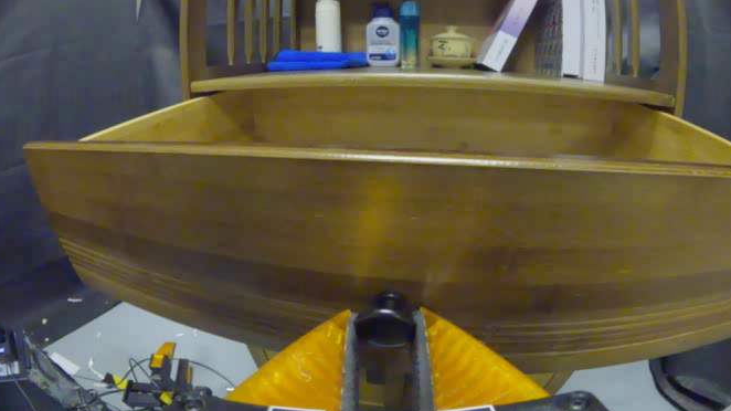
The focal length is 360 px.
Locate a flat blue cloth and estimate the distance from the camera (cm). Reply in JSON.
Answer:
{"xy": [316, 61], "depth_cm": 48.3}

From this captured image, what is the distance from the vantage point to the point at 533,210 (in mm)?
125

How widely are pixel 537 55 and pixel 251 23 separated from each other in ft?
1.487

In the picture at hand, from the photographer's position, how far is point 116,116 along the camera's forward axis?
0.855m

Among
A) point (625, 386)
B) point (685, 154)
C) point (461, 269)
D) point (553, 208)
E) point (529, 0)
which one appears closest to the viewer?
point (553, 208)

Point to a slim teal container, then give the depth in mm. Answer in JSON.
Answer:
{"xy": [408, 33], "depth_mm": 530}

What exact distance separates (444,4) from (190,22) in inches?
16.85

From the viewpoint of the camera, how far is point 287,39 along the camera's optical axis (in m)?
0.550

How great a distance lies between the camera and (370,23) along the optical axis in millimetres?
527

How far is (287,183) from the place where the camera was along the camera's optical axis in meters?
0.139

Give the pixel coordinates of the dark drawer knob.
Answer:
(389, 313)

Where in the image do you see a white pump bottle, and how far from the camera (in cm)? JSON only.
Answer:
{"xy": [329, 14], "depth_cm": 49.6}

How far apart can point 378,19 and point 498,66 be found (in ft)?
0.774

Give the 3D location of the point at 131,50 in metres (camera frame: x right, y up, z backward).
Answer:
(-0.747, 0.527, -0.823)

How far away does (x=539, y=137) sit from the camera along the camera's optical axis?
1.190 ft

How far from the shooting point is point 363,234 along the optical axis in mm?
143

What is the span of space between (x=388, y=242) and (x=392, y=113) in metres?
0.282

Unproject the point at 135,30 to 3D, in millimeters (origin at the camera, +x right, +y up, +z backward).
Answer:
(-749, 605, -808)

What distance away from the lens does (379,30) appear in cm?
52.8

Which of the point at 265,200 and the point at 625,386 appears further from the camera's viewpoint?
the point at 625,386

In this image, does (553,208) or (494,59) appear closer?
(553,208)

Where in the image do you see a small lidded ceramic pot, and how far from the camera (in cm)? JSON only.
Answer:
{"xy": [451, 45], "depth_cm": 49.0}
